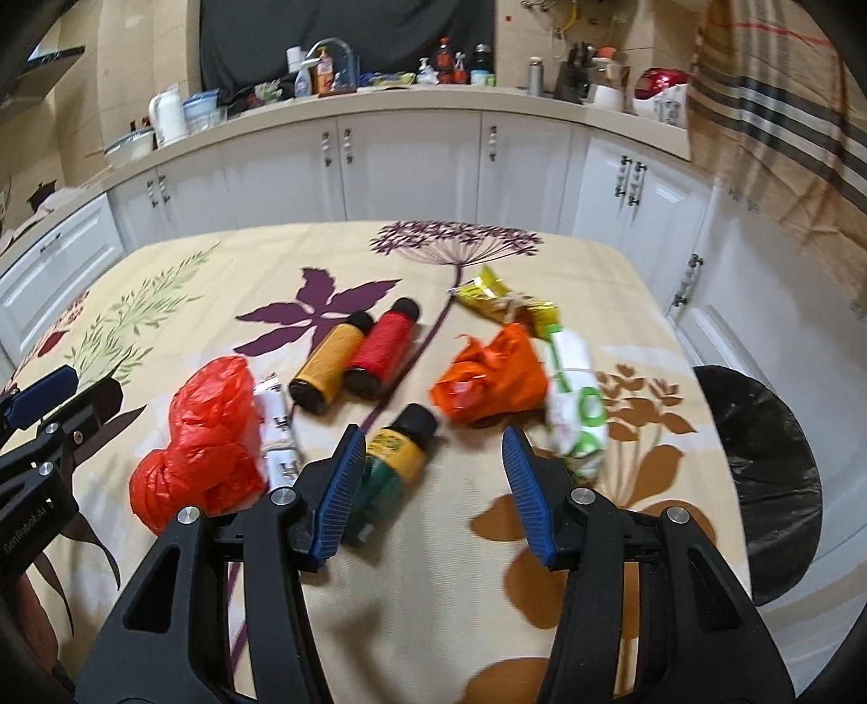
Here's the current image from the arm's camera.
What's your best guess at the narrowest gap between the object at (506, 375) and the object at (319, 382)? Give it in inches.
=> Approx. 1.9 inches
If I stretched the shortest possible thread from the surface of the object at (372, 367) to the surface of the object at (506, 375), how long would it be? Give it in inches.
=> Approx. 1.1 inches
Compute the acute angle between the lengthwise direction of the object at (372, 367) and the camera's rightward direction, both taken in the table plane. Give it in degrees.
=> Approx. 68°
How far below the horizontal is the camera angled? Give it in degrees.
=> Approx. 44°
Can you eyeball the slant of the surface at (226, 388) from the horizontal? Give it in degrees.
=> Approx. 24°
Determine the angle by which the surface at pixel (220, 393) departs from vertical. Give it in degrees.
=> Approx. 68°
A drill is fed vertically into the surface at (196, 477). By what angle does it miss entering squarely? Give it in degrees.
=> Approx. 56°
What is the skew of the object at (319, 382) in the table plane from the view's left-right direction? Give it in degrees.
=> Approx. 67°
